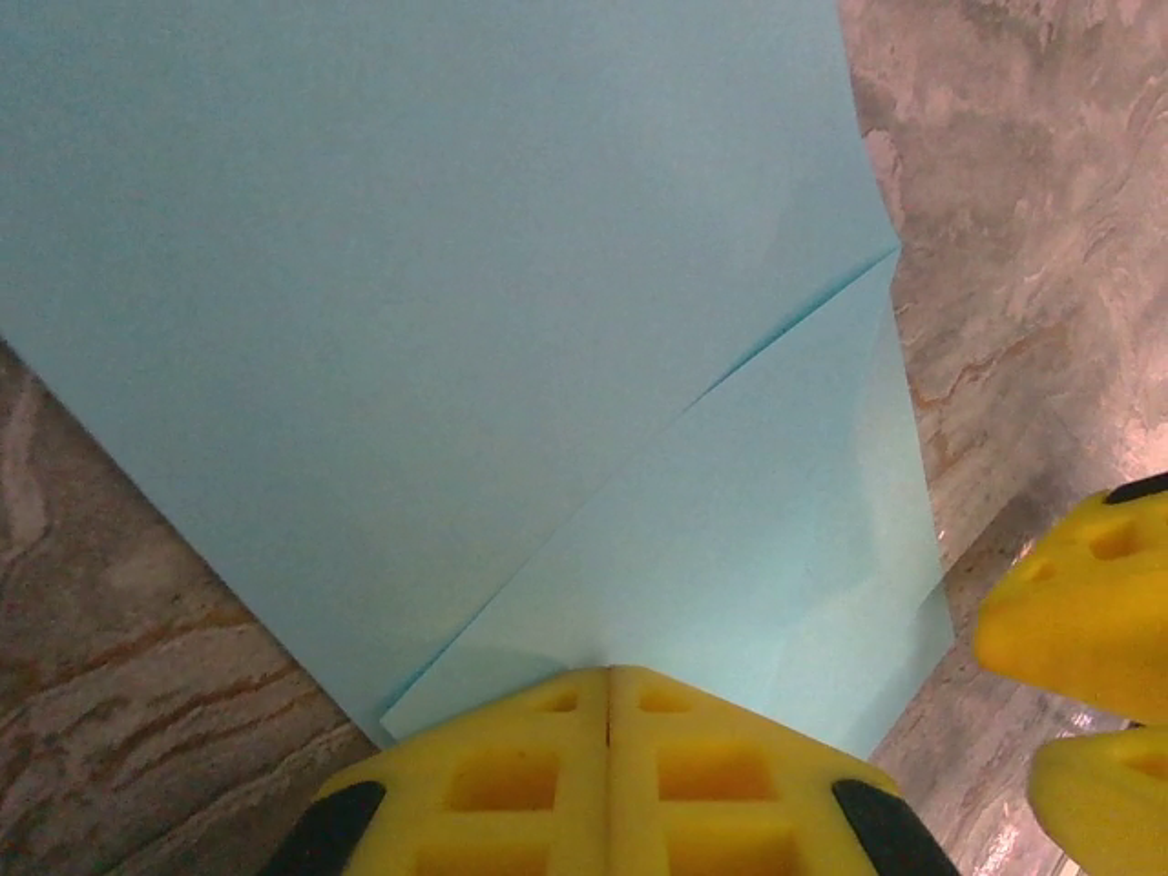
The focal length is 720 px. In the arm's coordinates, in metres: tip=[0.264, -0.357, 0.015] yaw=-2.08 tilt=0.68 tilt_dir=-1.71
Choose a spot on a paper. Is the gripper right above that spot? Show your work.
Paper: pixel (371, 274)
Where the gripper would land: (595, 702)
Offset right in the picture ≈ -0.026 m
Offset up in the picture ≈ 0.055 m
Picture right, in the arm's axes = (cos(yaw), sin(yaw)) = (cos(-2.08), sin(-2.08)) = (-0.487, -0.873)
Picture up, in the arm's axes = (-sin(yaw), cos(yaw)) = (0.873, -0.487)
Move = offset right × picture right + offset up × picture up = -0.026 × (-0.487, -0.873) + 0.055 × (0.873, -0.487) = (0.061, -0.004) m
Goal = tip + move = (0.264, -0.357) + (0.061, -0.004) = (0.325, -0.361) m
Distance to move = √(0.061² + (-0.004)²) = 0.061 m
Lined up (within 0.02 m)? 0.061 ≥ 0.02, so no
